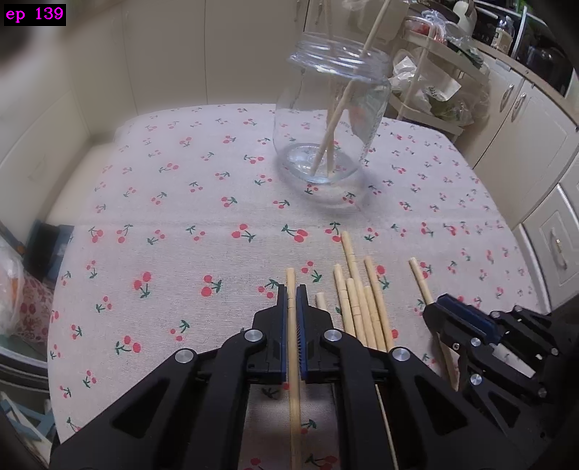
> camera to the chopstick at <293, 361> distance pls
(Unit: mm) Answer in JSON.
{"result_mm": 108}
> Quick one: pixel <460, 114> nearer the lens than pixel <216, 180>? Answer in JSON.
{"result": false}
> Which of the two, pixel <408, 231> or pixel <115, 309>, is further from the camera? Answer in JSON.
{"result": "pixel <408, 231>"}
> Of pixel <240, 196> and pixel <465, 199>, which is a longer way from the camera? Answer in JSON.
{"result": "pixel <465, 199>"}
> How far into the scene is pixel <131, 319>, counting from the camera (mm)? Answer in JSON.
{"result_mm": 106}
